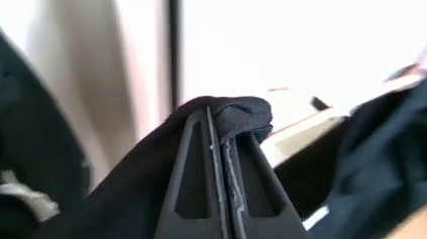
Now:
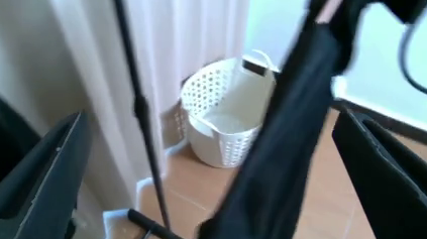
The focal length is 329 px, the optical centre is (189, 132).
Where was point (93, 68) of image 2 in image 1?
[145, 67]
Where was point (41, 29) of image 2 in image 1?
[99, 16]
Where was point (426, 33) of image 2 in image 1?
out of view
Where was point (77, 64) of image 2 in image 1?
[128, 59]
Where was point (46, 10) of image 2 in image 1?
out of view
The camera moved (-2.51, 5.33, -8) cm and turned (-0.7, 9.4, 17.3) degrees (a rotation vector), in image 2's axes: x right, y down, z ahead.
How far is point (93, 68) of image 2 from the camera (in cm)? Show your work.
Match in image 1: (145, 67)
Lens distortion: small
Without the rotation = (145, 67) rotated by (0.7, -9.4, -17.3) degrees = (70, 85)
Parallax in x = 70 - 93 = -23 px
Pixels from centre = 70 - 189 = -119 px
Depth = (focal length * move right - pixels from centre * move ahead) / parallax = (329 * (-2.51) - (-119) * (-8)) / (-23) = (-825.79 - 952) / (-23) = -1777.79 / (-23) = 77.3 cm
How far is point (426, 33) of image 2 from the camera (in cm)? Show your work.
Match in image 1: out of view, so can't triangulate
Estimated depth ~ 121.6 cm
